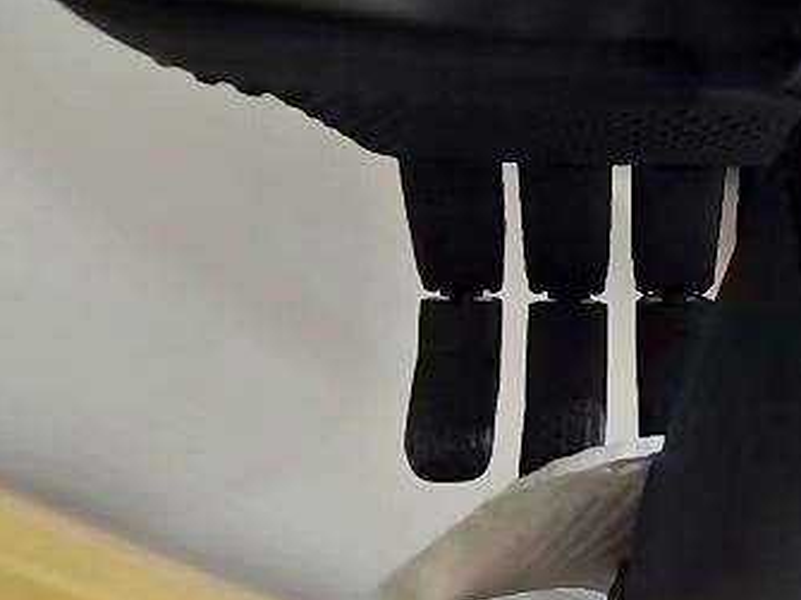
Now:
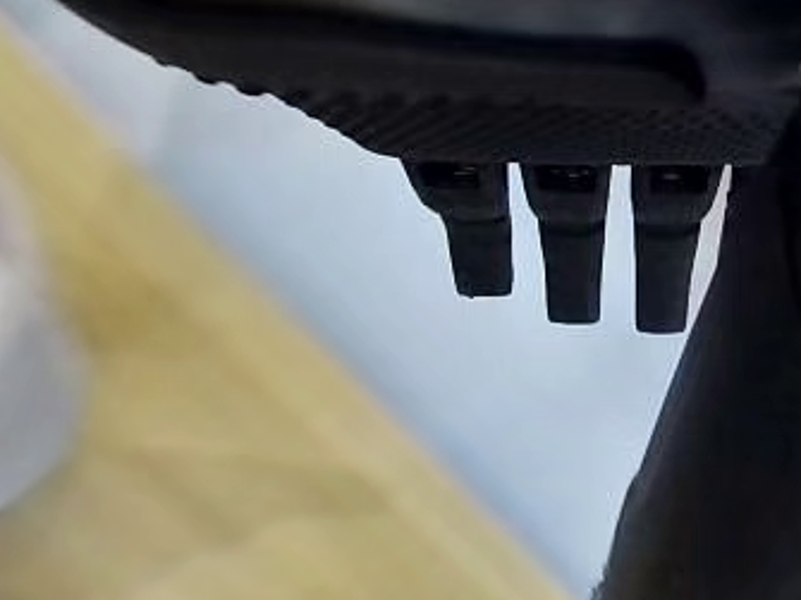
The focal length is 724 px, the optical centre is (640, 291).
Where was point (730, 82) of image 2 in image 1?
on the gripper
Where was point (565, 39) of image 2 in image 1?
on the gripper
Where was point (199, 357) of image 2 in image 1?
out of view
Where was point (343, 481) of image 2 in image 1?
out of view
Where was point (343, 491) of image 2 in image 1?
out of view
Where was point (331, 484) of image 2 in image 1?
out of view
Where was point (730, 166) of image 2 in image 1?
on the gripper
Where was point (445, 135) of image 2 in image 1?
on the gripper
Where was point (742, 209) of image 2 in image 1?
on the gripper
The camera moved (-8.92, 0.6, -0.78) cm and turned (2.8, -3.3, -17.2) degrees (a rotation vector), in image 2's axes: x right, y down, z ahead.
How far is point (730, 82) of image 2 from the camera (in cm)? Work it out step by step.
Match in image 1: it moves with the camera, so can't triangulate
Depth by eye ≈ 6.2 cm
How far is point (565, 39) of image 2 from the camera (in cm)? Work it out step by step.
Match in image 1: it moves with the camera, so can't triangulate
Depth by eye ≈ 5.8 cm
